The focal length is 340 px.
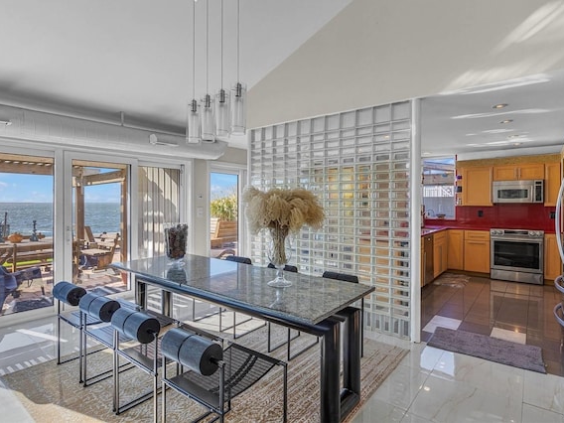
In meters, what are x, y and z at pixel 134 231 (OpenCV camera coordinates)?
(-2.10, 0.29, 4.82)

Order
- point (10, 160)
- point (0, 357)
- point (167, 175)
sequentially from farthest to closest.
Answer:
point (167, 175) → point (10, 160) → point (0, 357)

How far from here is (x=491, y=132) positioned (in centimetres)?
464

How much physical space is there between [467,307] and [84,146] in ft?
16.7

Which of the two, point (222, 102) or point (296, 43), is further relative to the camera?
point (296, 43)

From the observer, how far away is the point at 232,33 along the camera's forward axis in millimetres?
3374

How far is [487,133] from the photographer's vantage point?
470 centimetres

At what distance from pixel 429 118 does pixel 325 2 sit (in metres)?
1.71

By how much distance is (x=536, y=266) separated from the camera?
5.49m

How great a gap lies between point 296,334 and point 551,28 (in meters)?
3.39

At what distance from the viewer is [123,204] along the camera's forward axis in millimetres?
4737

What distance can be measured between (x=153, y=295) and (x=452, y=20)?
489 cm

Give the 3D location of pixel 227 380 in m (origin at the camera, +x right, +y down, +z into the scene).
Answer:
(-0.30, 0.94, 1.88)

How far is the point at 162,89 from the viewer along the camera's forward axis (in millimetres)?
3928

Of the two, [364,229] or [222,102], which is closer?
[222,102]

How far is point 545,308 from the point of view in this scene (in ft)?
14.2

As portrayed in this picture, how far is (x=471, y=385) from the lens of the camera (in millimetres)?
2539

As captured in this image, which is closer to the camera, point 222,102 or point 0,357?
point 222,102

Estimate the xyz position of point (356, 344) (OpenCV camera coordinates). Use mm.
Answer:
(493, 870, 2219)

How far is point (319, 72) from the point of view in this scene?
12.5 ft

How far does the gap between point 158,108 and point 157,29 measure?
4.32 ft

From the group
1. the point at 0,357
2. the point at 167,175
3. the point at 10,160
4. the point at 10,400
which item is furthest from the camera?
the point at 167,175

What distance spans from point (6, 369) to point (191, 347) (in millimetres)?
2237
